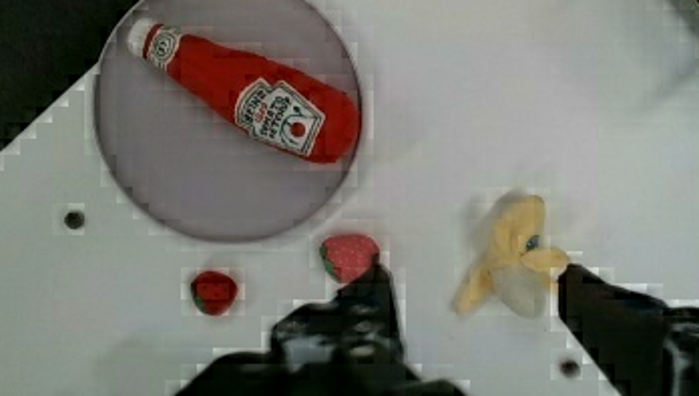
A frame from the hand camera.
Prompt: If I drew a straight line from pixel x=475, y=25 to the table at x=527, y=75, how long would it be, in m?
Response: 0.068

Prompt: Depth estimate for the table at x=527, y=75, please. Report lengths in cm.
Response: 57.4

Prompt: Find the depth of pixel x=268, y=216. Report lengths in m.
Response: 0.569

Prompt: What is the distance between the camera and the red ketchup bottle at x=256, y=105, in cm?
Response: 51.7

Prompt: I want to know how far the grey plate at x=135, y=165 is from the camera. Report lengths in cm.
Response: 56.2

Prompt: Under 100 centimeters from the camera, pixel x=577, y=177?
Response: yep

